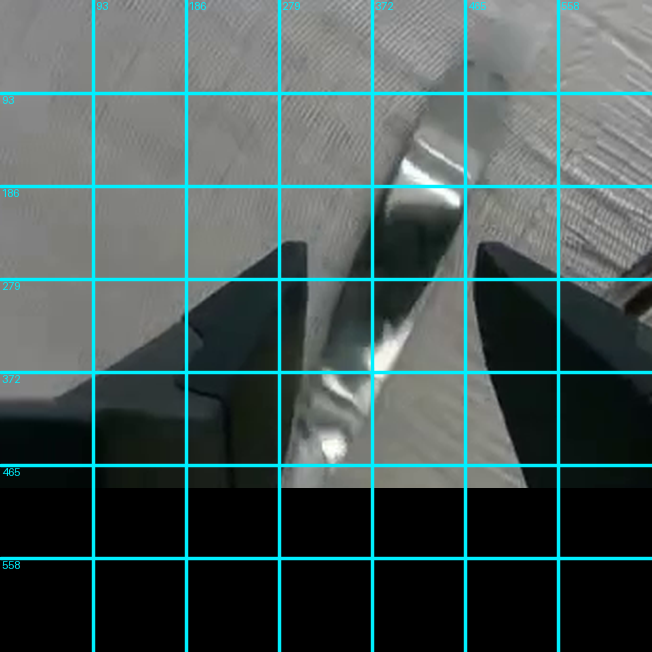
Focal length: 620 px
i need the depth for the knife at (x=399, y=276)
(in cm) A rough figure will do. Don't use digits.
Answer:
fifteen centimetres
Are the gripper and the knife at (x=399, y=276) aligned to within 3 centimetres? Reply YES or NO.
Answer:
YES
